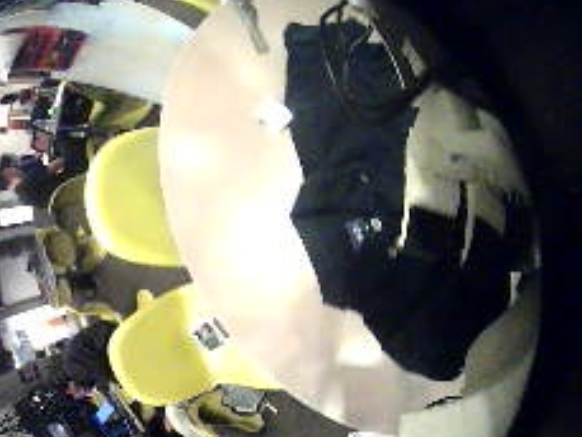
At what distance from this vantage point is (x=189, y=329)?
0.64 metres

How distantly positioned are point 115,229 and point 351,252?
48.9 centimetres

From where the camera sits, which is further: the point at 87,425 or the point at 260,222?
the point at 87,425

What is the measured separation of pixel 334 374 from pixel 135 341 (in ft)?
2.23

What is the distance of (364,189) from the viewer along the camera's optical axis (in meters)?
0.22

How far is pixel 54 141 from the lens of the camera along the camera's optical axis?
74.9cm

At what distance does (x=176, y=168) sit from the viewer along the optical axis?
31.8 cm

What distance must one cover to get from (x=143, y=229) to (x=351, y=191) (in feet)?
1.49

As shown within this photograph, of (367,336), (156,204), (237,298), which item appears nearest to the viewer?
(367,336)

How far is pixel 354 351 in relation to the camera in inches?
8.78

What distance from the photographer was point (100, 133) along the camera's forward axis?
128.4 centimetres

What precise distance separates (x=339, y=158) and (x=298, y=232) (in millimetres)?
98

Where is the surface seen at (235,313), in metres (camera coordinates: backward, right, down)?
(-0.273, -0.082, 0.152)

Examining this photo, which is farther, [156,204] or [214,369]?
[214,369]

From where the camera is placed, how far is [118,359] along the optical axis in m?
0.34

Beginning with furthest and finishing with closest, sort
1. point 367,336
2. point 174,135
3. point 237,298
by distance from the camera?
point 174,135 → point 237,298 → point 367,336

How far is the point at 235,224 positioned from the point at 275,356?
21.6cm

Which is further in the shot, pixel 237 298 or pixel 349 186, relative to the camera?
pixel 237 298

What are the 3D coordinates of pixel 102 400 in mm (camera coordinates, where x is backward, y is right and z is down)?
(-626, -1723, 1774)

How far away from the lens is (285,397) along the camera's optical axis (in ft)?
3.20

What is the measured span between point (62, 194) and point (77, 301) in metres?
2.17

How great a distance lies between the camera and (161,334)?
52.4cm

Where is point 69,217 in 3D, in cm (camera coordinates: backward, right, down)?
(-178.3, -345.2, -38.4)
